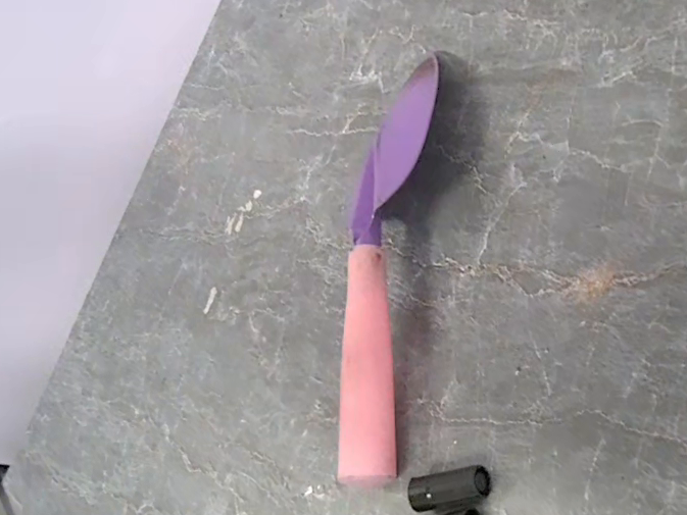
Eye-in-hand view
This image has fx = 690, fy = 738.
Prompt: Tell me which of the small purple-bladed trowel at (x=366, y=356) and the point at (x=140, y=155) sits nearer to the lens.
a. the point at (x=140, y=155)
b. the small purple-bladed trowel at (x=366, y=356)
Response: b

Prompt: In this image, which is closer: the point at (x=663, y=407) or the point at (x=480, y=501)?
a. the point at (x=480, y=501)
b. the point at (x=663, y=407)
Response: b

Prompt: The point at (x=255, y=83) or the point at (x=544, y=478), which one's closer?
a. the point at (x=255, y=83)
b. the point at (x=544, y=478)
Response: b

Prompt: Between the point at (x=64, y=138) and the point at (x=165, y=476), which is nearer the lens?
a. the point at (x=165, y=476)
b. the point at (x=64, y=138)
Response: a

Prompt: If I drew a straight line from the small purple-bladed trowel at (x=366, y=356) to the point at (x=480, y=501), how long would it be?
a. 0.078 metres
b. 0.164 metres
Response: a

